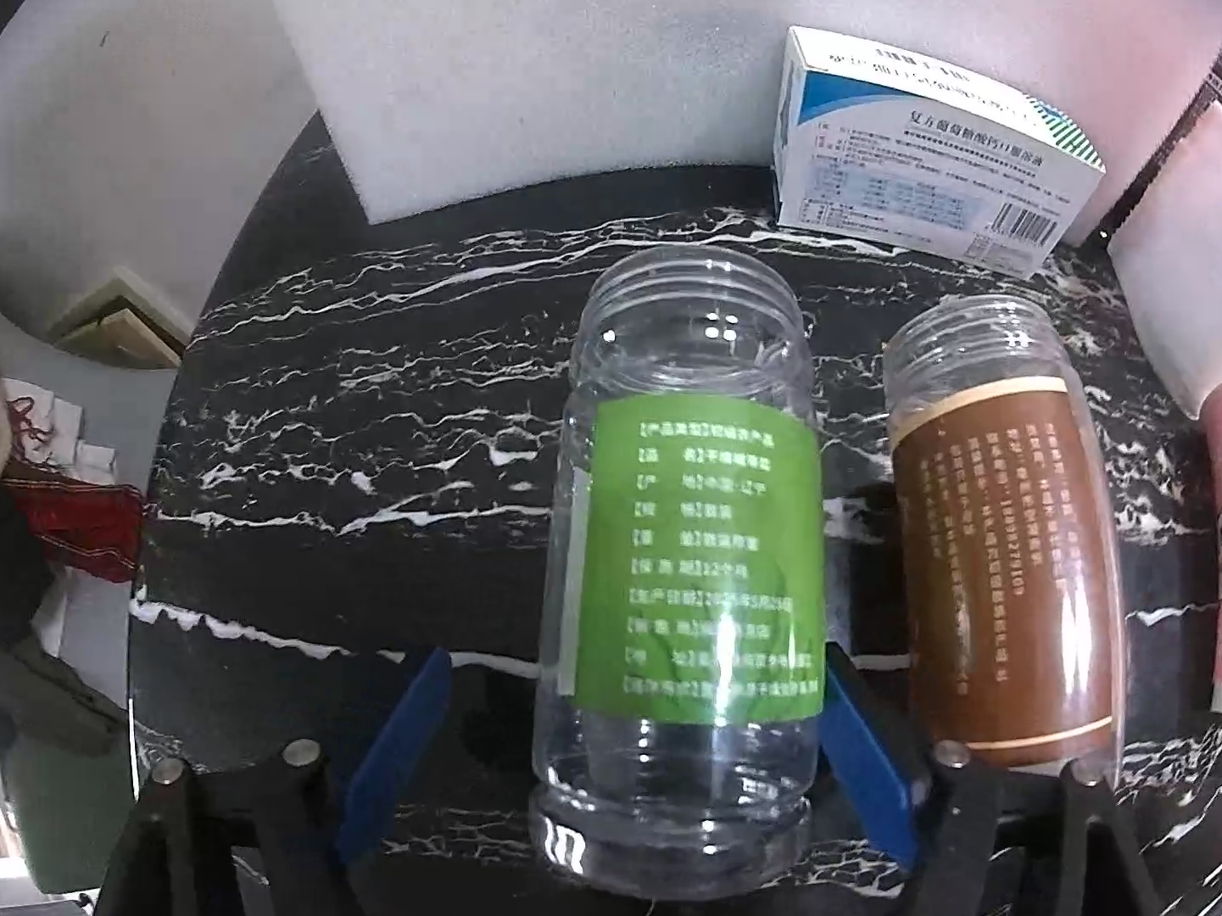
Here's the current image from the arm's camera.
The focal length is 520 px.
Because of the brown-label jar near (1008, 522), which side of the frame is the risky lane, right or left? right
If the green label near (702, 622) were shoved sideways into the brown-label jar near (1008, 522), which side of the green label near (702, 622) would take the hit, right or left, as the camera sees it? right
If this photo were rotated 180 degrees, which would then sit nearer the top edge, the green-label jar near (678, 702) or the brown-label jar near (1008, 522)? the green-label jar
